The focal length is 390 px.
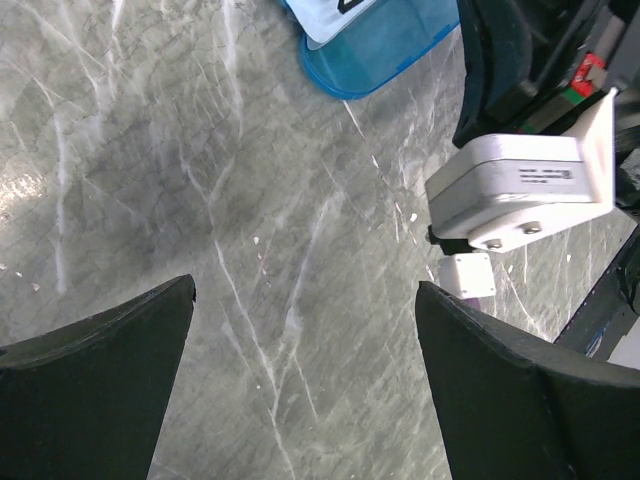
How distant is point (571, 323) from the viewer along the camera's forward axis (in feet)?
1.49

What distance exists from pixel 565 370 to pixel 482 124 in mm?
133

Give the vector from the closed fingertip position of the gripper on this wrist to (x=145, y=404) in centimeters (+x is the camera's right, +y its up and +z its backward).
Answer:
(-4.3, -2.8, 4.0)

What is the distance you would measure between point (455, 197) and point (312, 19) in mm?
140

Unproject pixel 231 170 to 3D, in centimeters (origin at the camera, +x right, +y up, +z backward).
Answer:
(-4.9, 4.1, -22.2)

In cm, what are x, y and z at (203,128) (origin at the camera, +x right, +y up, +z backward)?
(-6.2, 6.2, -21.1)

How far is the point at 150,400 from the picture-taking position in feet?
0.37

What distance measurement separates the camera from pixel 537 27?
0.545 feet

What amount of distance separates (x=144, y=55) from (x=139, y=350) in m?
0.15

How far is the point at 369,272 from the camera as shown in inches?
11.21

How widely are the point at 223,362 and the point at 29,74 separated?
175mm

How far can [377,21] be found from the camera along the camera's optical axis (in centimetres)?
25.7

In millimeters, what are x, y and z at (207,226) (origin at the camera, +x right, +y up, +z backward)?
(-62, 9, -220)

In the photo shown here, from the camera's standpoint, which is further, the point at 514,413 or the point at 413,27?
the point at 413,27

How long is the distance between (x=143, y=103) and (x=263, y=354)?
16.0 cm

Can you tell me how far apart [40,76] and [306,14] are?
13.2 cm

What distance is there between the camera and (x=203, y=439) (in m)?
0.24

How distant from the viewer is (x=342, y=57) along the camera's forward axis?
247 mm

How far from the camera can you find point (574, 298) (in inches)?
17.69

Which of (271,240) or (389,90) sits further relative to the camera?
(389,90)

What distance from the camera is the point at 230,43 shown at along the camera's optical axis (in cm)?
21.1

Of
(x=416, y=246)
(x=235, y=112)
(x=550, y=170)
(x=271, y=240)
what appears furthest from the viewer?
(x=416, y=246)

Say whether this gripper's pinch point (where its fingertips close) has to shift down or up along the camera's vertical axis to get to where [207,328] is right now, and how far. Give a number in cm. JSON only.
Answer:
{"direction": "down", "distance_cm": 3.3}

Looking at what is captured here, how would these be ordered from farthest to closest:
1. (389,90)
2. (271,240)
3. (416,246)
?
(416,246) → (389,90) → (271,240)

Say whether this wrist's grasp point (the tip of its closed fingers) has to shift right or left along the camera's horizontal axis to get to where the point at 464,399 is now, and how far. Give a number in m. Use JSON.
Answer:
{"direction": "right", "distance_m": 0.043}

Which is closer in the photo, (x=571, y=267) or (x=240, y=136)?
(x=240, y=136)

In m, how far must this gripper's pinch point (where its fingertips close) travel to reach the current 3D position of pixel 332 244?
0.12
